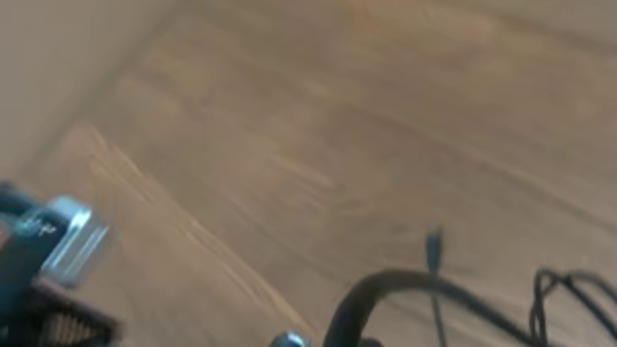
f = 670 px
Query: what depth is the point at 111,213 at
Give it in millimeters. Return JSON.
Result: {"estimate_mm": 840}
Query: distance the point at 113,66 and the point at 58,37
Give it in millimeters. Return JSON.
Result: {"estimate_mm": 95}
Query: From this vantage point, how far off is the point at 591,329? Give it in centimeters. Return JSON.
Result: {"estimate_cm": 49.5}
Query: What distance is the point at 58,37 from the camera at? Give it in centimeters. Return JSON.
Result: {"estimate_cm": 94.7}
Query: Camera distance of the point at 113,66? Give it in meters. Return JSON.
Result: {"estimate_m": 1.016}
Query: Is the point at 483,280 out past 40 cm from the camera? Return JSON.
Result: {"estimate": true}
